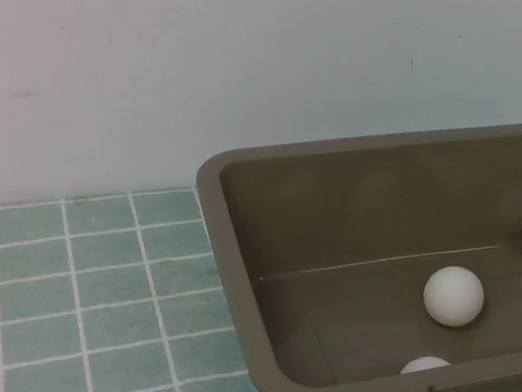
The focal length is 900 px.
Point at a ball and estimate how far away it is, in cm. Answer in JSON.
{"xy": [454, 289], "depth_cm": 56.7}
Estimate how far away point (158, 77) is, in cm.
63.5
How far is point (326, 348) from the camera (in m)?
0.567
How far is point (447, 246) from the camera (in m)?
0.657
